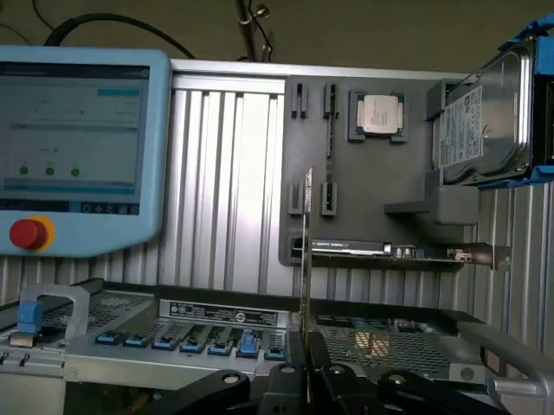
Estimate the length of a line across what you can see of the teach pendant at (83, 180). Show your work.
Physical size ≈ 22.5 cm
Endpoints: (82, 257), (86, 49)
Apparent size = √((86 − 82)² + (257 − 49)²) = 208 px
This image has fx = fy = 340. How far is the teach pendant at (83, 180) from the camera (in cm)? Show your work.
Distance from the camera = focal length × physical size / apparent size = 340 × 22.5 / 208 = 36.8 cm
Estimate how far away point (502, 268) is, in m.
0.254
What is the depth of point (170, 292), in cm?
37.7
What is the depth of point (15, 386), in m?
0.224
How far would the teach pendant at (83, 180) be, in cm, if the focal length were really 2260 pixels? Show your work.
Distance from the camera = focal length × physical size / apparent size = 2260 × 22.5 / 208 = 244.5 cm
